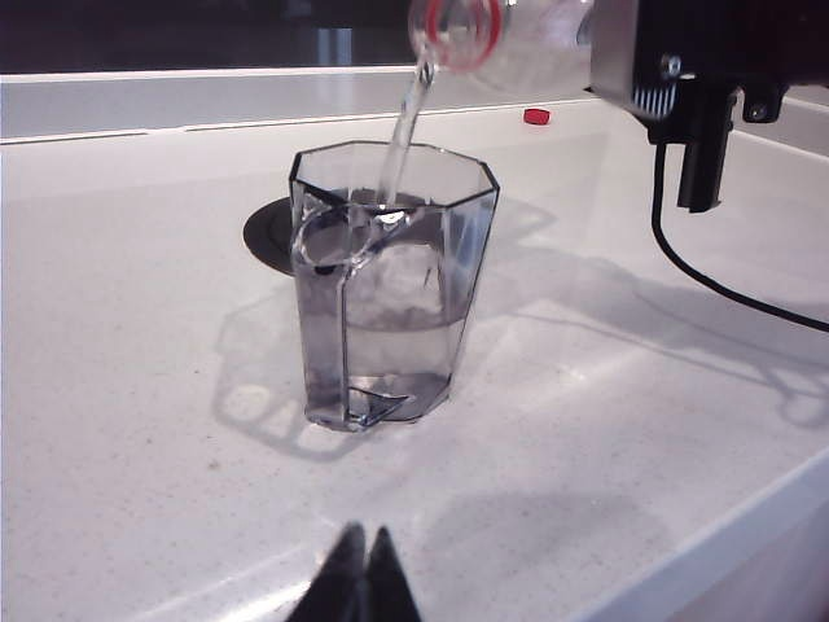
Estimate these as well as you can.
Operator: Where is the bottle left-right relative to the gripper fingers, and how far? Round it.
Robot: 4 cm right
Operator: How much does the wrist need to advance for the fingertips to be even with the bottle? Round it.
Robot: 19 cm
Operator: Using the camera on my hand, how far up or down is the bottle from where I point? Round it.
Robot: 6 cm up
